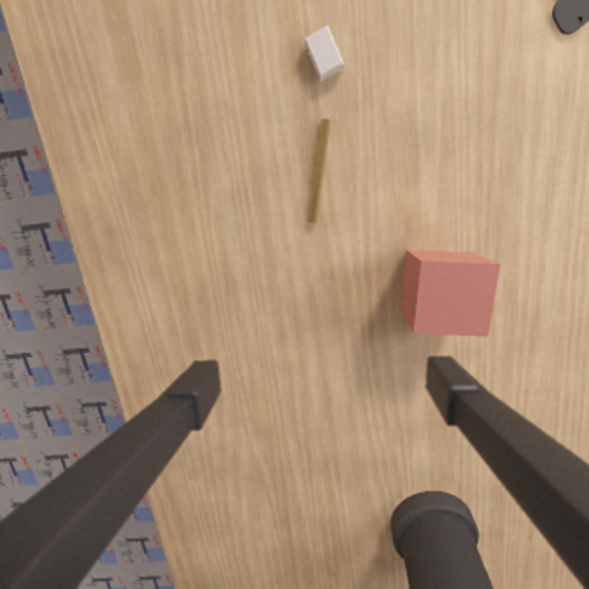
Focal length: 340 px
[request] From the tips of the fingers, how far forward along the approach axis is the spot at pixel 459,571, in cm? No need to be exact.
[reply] 12 cm.
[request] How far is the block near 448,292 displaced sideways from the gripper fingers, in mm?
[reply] Right 93 mm.
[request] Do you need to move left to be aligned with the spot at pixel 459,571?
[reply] No.
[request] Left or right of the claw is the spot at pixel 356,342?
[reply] Right.
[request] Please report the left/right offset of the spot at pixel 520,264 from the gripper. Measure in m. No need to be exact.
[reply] Right 0.17 m.
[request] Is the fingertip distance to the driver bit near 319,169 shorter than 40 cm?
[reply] Yes.
